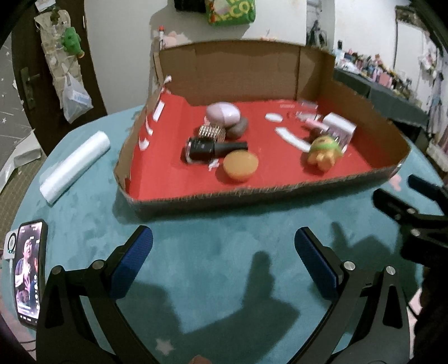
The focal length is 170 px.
between the shallow cardboard tray seen at (251, 193) and the orange round cap seen at (239, 165) which is further from camera Answer: orange round cap
Which one is closer to the lens, the lilac egg-shaped case seen at (223, 112) or the yellow-and-green toy seen at (324, 152), in this image? Answer: yellow-and-green toy
Tell me how wide the orange round cap seen at (239, 165) is. [centimeters] Answer: 3.7
What depth does the camera see the black bottle seen at (212, 148) at in centimeters? Answer: 20.1
For this image, determine the depth of the white box seen at (338, 127). [centimeters] Answer: 22.9
